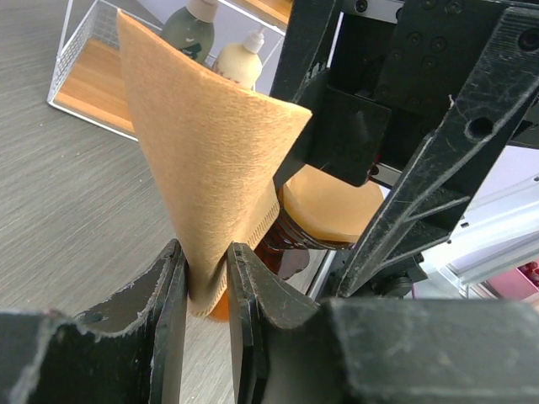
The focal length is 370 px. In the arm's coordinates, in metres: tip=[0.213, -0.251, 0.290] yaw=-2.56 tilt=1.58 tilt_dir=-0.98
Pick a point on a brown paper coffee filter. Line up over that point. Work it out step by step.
Brown paper coffee filter: at (217, 132)
Where the gripper would land: (80, 396)
Error right in the picture ≈ -0.026 m (as if seen from straight overhead; perspective puts the point's pixel right of the landing spot)
Error up in the picture ≈ -0.009 m (as if seen from straight overhead; perspective puts the point's pixel above the landing spot)
Picture right, in the arm's axes = (cos(yaw), sin(yaw)) = (cos(-2.56), sin(-2.56)) = (-0.836, -0.549)
Picture up, in the arm's axes = (-sin(yaw), cos(yaw)) = (0.549, -0.836)
Move = error right × picture right + error up × picture up = -0.026 × (-0.836, -0.549) + (-0.009) × (0.549, -0.836) = (0.017, 0.022) m
New position = tip + move = (0.213, -0.251) + (0.017, 0.022) = (0.230, -0.229) m
Distance to move = √(0.017² + 0.022²) = 0.028 m
Lined up before the move (within 0.02 m)? 0.028 ≥ 0.02, so no
